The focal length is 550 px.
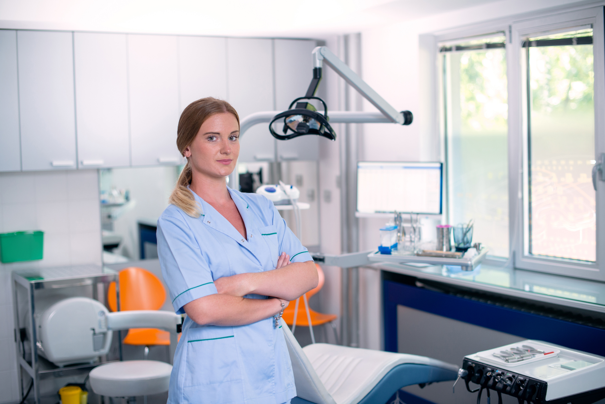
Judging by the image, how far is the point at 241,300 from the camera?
4.99ft

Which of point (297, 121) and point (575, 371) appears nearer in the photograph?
point (575, 371)

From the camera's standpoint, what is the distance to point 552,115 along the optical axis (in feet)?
9.98

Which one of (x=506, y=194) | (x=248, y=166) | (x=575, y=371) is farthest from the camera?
(x=248, y=166)

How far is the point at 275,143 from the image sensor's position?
3898mm

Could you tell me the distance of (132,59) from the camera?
3.46 metres

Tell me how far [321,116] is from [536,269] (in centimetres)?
171

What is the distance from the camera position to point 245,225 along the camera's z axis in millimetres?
1638

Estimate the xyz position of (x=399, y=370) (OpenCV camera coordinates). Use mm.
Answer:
(413, 717, 2328)

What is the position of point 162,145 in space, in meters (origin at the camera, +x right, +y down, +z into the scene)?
(-0.92, -0.37, 3.58)

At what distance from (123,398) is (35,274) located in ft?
3.61

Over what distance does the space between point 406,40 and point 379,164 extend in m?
0.85

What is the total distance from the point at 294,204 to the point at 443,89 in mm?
1557

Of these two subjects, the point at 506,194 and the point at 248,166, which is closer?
the point at 506,194

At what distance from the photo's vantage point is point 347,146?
3.91 metres

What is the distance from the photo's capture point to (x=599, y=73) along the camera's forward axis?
2754 millimetres

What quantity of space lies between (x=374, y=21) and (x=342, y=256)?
167 cm

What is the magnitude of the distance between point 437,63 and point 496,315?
5.45 ft

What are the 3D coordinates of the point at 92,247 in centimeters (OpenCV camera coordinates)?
(-144, 31, 375)

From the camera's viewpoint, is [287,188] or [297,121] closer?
[297,121]

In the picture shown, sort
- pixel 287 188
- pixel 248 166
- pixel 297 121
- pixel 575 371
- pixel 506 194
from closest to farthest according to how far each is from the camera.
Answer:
pixel 575 371 → pixel 297 121 → pixel 287 188 → pixel 506 194 → pixel 248 166

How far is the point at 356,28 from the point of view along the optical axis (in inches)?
145

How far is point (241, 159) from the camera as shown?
3770 millimetres
